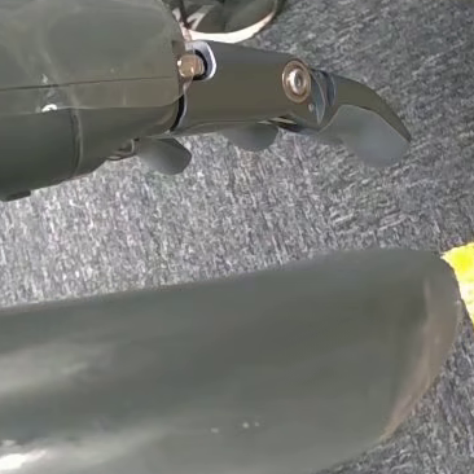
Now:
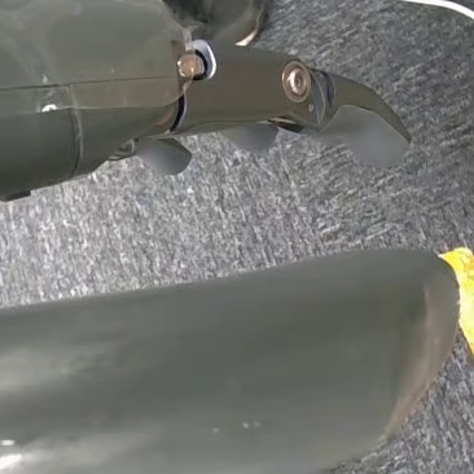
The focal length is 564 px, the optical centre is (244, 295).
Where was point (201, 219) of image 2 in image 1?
[211, 204]
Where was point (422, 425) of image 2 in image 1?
[429, 419]
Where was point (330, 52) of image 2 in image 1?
[349, 37]
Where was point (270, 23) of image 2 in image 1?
[288, 5]
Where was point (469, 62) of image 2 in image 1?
out of view
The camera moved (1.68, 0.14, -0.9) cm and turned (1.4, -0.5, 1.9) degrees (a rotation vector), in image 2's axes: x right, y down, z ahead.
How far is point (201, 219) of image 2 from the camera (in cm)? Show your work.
Match in image 1: (211, 204)
Lens distortion: small
Without the rotation = (211, 204) rotated by (-1.4, 0.5, -1.9) degrees = (213, 219)
Shift in x = 213 − 201 = 12 px
Pixels from centre = 213 − 244 = -31 px
Depth = (focal length × move right − pixels from centre × move ahead) / shift = (564 × 1.68 − (-31) × (-0.9)) / 12 = (947.52 − 27.9) / 12 = 919.62 / 12 = 76.6 cm
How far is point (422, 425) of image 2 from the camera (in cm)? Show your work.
Match in image 1: (429, 419)
Lens distortion: small
Without the rotation = (429, 419) rotated by (-1.4, 0.5, -1.9) degrees = (440, 428)
Shift in x = 440 − 422 = 18 px
Pixels from centre = 440 − 244 = 196 px
Depth = (focal length × move right − pixels from centre × move ahead) / shift = (564 × 1.68 − 196 × (-0.9)) / 18 = (947.52 − (-176.4)) / 18 = 1123.92 / 18 = 62.4 cm
